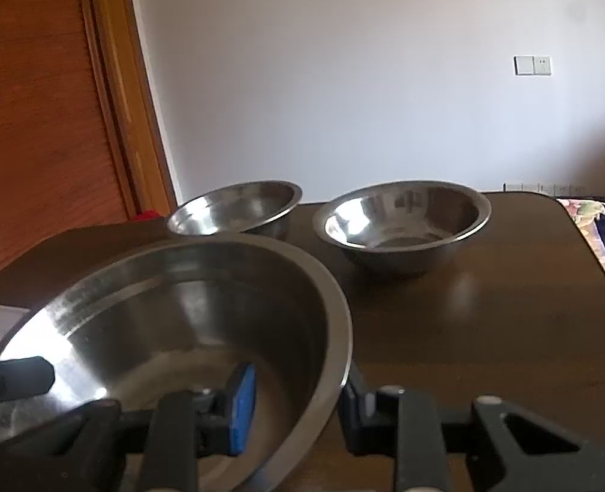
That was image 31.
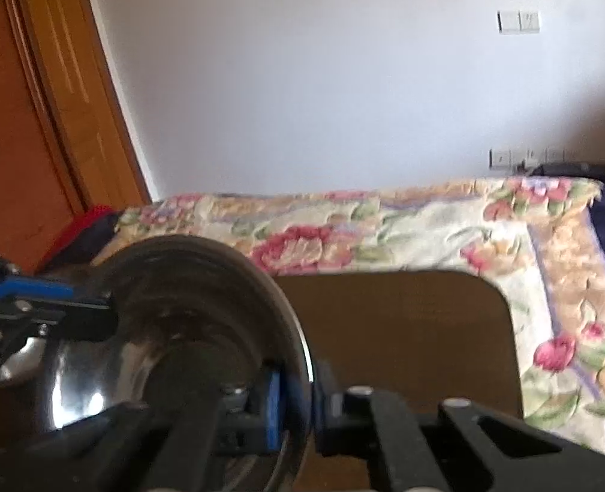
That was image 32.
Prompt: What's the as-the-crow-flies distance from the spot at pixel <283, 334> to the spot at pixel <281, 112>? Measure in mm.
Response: 1836

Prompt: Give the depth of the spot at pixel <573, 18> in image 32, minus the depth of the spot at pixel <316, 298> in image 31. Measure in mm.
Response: 1124

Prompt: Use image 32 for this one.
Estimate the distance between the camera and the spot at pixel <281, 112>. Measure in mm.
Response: 1851

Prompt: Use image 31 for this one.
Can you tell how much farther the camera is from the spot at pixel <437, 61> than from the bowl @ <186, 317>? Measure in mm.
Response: 1514

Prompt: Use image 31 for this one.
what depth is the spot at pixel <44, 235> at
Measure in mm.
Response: 985

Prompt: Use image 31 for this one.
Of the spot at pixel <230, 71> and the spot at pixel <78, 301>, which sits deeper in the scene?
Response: spot at pixel <230, 71>

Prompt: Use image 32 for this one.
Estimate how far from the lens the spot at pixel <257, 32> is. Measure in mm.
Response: 1678

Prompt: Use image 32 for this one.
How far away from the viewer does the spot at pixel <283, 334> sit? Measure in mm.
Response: 118

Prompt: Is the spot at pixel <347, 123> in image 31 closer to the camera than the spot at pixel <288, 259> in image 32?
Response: No

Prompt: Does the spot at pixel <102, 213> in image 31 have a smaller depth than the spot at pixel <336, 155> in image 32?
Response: Yes

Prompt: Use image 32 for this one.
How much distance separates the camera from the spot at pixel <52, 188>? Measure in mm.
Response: 1091

